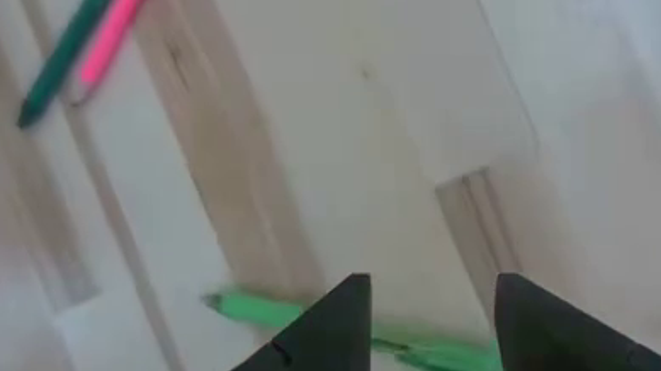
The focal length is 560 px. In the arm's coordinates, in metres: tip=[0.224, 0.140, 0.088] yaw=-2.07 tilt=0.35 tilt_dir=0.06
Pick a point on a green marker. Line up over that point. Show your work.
Green marker: at (447, 359)
Going straight down, the gripper lands at: (461, 232)
Offset right in the image ≈ -0.004 m
Offset up in the image ≈ -0.049 m
Image right, in the arm's axes = (cos(yaw), sin(yaw)) = (cos(-2.07), sin(-2.07)) = (-0.479, -0.878)
Image up, in the arm's axes = (-sin(yaw), cos(yaw)) = (0.878, -0.479)
Move = offset right * image right + offset up * image up = -0.004 * (-0.479, -0.878) + (-0.049) * (0.878, -0.479) = (-0.041, 0.027) m
Goal = tip + move = (0.224, 0.140) + (-0.041, 0.027) = (0.183, 0.167) m
Distance to move = sqrt((-0.041)^2 + 0.027^2) = 0.049 m
Lined up to begin with (within 0.02 m)? 0.049 >= 0.02, so no
